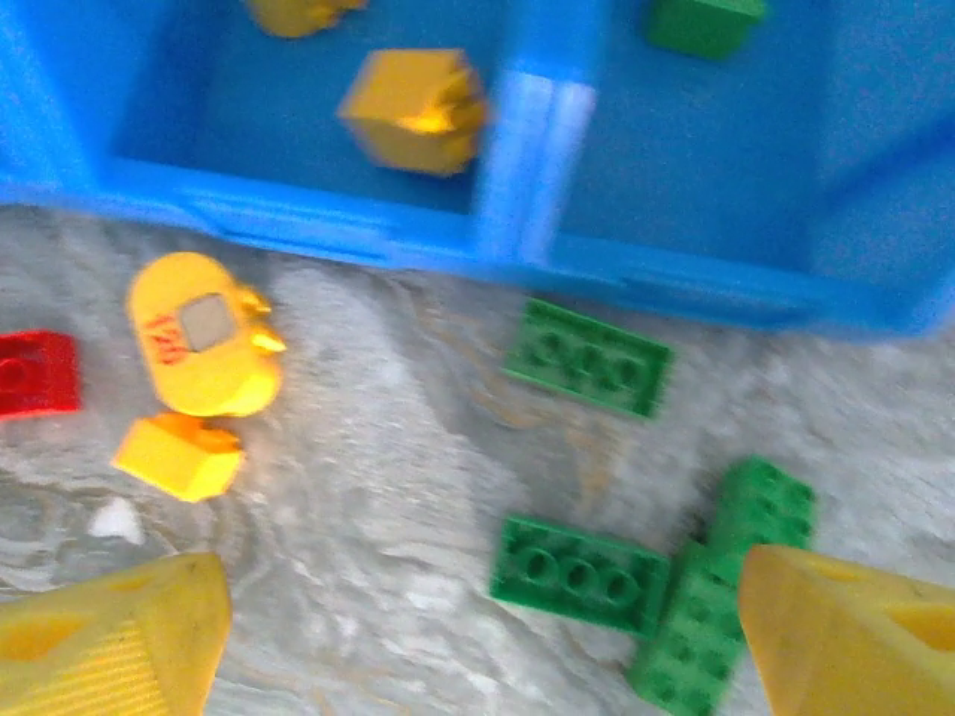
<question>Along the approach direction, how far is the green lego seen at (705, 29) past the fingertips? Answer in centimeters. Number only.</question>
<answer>22.0</answer>
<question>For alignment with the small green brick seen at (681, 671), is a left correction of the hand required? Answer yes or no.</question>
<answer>No.</answer>
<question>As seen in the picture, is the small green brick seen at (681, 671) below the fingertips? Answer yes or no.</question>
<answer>Yes.</answer>
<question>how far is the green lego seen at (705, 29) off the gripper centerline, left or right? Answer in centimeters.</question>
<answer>right by 9.8</answer>
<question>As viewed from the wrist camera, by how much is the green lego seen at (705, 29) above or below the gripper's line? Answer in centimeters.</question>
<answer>up by 9.5</answer>
